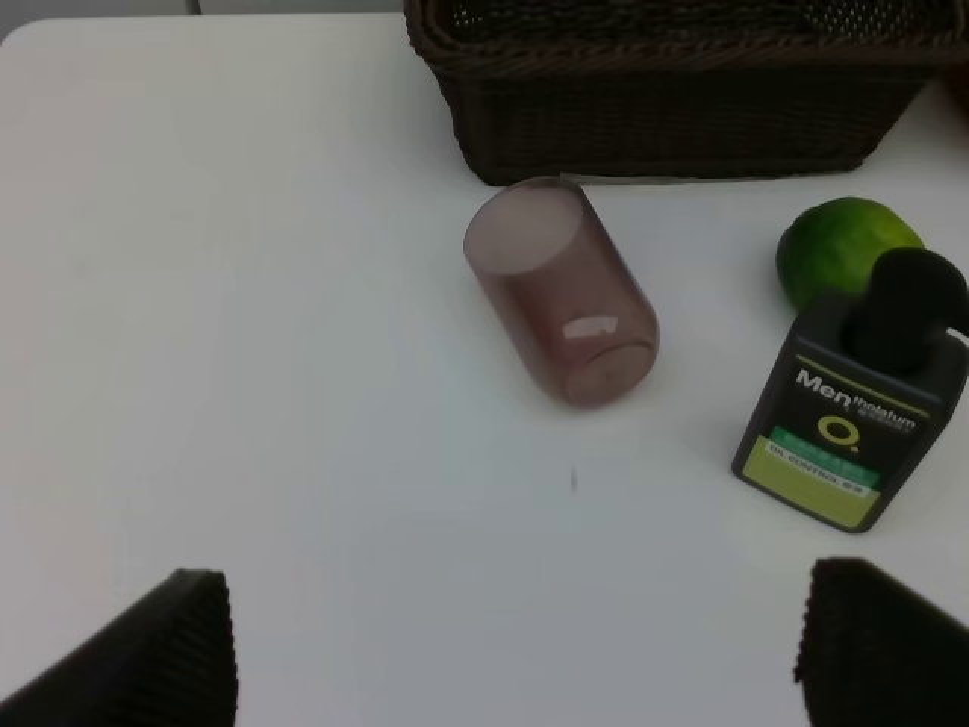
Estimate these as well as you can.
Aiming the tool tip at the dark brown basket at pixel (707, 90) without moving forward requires 10.8 cm right and 2.2 cm up.
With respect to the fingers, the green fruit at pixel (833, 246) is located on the right.
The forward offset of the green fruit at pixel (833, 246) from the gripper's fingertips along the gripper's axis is 32.7 cm.
